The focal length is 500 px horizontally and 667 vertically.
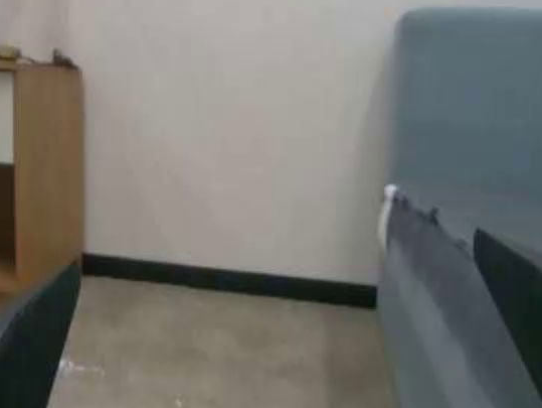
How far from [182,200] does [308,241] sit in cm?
35.0

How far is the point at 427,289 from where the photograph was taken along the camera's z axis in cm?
63.7

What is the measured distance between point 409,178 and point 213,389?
551 mm

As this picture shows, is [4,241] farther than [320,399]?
Yes

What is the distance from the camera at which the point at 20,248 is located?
3.462ft

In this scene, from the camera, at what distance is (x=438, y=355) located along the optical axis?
566mm

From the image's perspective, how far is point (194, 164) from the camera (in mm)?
1334

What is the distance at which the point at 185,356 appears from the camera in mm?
1026

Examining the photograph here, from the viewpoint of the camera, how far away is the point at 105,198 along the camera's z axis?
1360 mm

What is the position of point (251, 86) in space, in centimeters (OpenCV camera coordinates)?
(-5.1, -23.2, 130.0)

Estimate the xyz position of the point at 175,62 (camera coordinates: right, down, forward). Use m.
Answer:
(-0.255, -0.282, 1.307)

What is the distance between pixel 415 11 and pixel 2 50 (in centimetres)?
95.6

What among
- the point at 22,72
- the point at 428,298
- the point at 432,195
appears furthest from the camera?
the point at 22,72

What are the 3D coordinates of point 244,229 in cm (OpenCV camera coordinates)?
(-7.2, 5.1, 134.6)

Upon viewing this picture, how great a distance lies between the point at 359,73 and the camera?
127.6 cm

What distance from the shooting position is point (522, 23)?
1082mm

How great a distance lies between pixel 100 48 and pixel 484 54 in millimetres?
950

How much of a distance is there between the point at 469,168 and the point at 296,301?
19.83 inches

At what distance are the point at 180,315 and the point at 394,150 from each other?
58.0 cm

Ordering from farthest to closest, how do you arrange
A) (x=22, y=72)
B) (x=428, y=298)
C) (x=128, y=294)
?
(x=128, y=294) → (x=22, y=72) → (x=428, y=298)

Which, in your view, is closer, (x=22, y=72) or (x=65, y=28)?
(x=22, y=72)

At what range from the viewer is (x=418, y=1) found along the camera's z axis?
124.4 centimetres

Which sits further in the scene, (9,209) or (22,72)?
(9,209)
